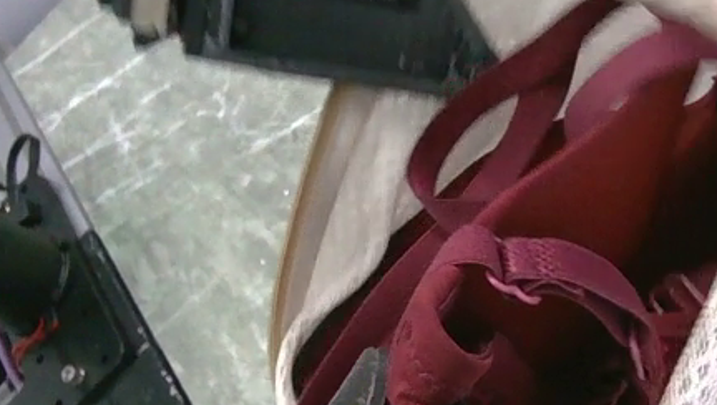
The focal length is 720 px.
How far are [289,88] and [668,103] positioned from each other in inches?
14.17

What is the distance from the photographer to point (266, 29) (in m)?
0.187

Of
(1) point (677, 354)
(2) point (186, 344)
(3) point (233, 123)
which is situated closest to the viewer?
(1) point (677, 354)

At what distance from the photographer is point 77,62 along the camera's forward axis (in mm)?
616

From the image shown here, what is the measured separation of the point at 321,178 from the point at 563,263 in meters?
0.100

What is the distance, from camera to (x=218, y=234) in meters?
0.453

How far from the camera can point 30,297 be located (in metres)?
0.466

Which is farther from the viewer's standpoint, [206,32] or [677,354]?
[206,32]

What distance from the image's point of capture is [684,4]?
0.478 feet

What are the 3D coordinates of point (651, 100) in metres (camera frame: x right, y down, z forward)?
(0.058, -0.020, 0.138)

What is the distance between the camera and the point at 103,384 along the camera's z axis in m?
0.437

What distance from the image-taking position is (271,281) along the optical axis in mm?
415

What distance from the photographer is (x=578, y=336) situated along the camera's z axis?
0.425 ft

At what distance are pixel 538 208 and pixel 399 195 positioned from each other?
7.6cm

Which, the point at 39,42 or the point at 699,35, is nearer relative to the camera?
the point at 699,35

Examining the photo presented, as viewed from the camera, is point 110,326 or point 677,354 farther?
point 110,326

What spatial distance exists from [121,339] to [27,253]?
8.2cm

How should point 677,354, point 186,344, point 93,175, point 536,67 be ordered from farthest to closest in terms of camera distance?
1. point 93,175
2. point 186,344
3. point 536,67
4. point 677,354

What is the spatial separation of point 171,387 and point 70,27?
1.211 ft

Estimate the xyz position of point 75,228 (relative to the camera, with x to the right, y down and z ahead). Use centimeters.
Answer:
(-19.5, 2.0, 52.3)

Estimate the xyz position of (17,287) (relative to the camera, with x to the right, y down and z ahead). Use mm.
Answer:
(-206, 53, 458)

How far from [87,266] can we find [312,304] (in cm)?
32.8

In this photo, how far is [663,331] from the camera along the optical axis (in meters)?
0.130
